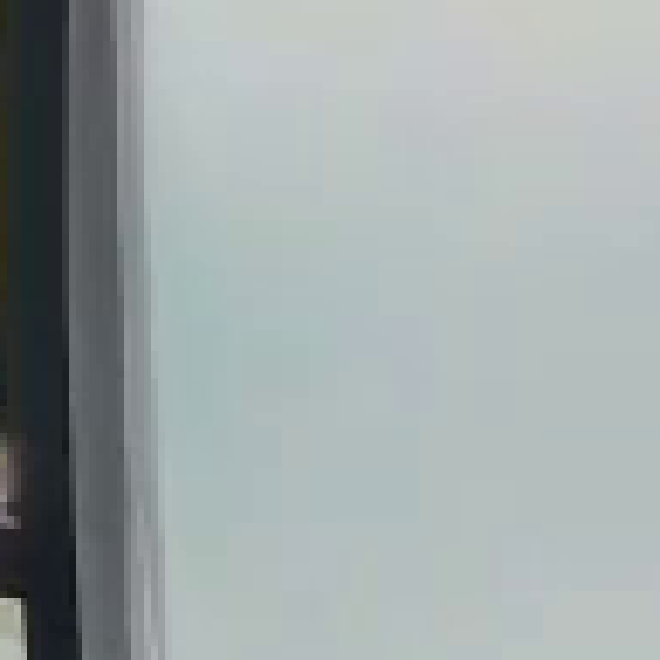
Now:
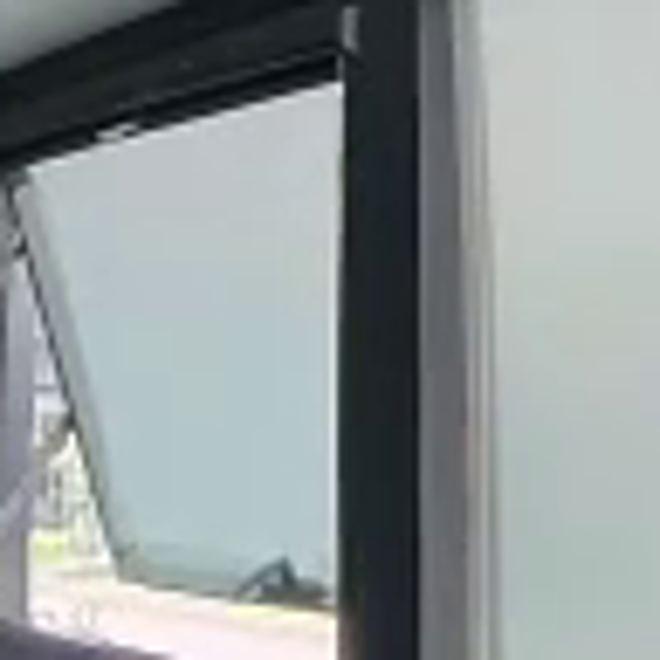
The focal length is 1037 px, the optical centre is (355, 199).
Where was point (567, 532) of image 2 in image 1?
[218, 343]
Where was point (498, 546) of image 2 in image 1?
[154, 358]
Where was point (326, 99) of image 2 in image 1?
out of view
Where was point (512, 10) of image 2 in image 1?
out of view
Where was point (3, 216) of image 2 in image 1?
out of view
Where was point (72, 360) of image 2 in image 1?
out of view
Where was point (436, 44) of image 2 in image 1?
out of view
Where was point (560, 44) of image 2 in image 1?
out of view
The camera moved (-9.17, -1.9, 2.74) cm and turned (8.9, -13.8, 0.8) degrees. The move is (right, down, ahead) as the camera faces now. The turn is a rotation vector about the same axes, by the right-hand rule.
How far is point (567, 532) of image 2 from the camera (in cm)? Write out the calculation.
Match in image 1: (218, 343)
Lens distortion: too large to triangulate
Depth: about 96.2 cm
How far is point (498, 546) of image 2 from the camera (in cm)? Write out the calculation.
Match in image 1: (154, 358)
Lens distortion: too large to triangulate
Depth: about 99.7 cm
